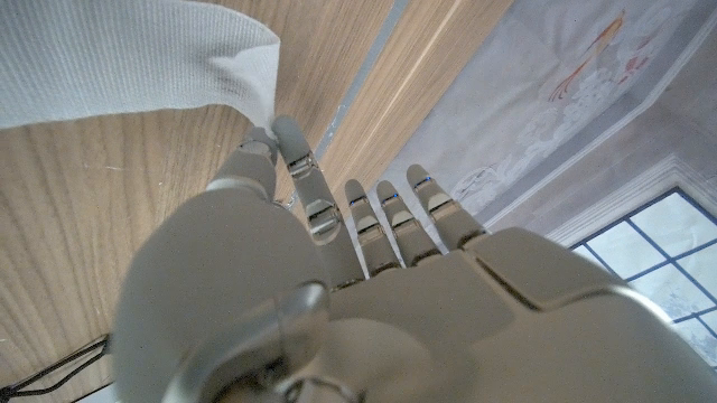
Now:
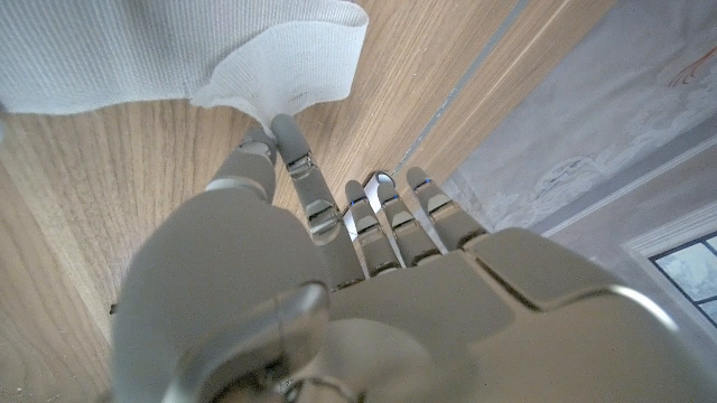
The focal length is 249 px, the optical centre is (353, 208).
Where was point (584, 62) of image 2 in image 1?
[480, 74]
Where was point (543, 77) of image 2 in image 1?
[447, 88]
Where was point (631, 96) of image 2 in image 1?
[520, 109]
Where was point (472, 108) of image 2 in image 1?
[374, 122]
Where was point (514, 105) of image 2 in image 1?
[424, 116]
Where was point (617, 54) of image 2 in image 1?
[507, 68]
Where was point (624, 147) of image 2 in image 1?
[519, 157]
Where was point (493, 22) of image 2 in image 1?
[368, 29]
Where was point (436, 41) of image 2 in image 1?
[289, 49]
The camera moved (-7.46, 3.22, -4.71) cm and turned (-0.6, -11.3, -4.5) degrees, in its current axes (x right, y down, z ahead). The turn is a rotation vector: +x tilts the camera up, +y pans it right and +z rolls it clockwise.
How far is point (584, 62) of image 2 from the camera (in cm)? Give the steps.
Match in image 1: (480, 74)
Lens distortion: small, but non-square pixels can throw off triangulation
Depth by eye ≈ 41.5 cm
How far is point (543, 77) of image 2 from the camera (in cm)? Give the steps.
Match in image 1: (447, 88)
Lens distortion: small, but non-square pixels can throw off triangulation
Depth by eye ≈ 44.6 cm
